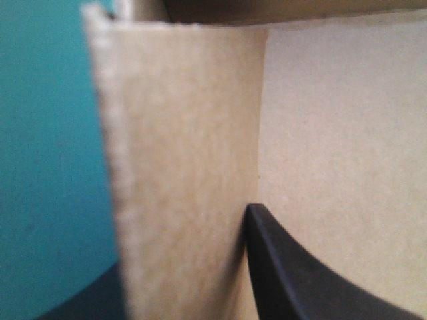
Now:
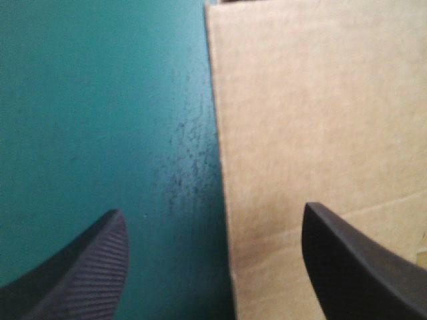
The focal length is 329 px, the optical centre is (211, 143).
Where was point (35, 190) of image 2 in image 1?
out of view
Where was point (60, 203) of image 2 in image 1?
[13, 285]
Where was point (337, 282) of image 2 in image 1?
on the gripper
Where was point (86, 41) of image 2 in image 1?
[14, 86]
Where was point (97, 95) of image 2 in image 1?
[37, 149]
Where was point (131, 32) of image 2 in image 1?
[65, 68]
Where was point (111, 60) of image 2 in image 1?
[47, 105]
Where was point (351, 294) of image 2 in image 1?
on the gripper
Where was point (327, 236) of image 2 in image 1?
on the gripper
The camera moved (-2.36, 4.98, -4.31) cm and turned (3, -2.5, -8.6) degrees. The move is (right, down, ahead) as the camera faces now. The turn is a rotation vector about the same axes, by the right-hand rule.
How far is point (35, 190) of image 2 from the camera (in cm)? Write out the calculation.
Same point in image 1: out of view, so can't triangulate
Depth ≈ 32.6 cm
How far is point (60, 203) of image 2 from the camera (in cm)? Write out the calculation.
Same point in image 1: (13, 285)
Lens distortion: small
With the camera's turn undone = (13, 285) rotated by (-3, 2.5, 8.6) degrees = (8, 271)
Disparity in y = 271 − 203 = 68 px
Pixels from centre = 271 − 143 = 128 px
Depth = (focal length × move down − pixels from centre × move ahead) / disparity = (329 × 4.98 − 128 × (-4.31)) / 68 = (1638.42 − (-551.68)) / 68 = 2190.1 / 68 = 32.2 cm
